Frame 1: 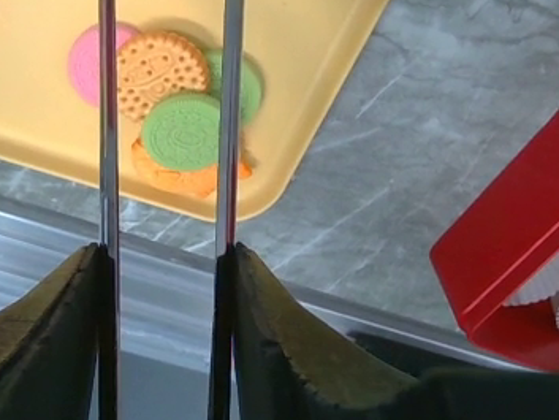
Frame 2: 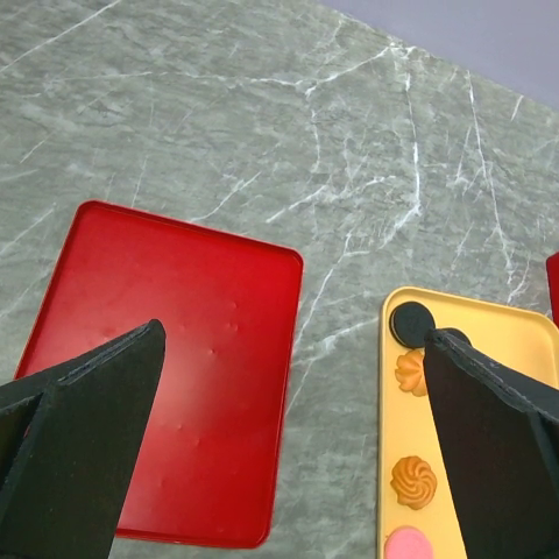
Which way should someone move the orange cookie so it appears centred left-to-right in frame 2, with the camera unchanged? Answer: left
